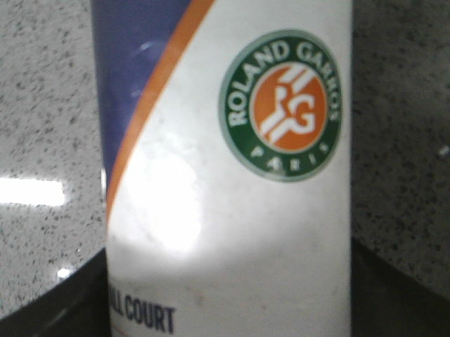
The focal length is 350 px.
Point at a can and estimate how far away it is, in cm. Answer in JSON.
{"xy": [223, 94], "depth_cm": 6.8}
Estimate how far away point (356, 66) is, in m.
0.132
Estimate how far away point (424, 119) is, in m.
0.127
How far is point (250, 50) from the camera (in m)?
0.067
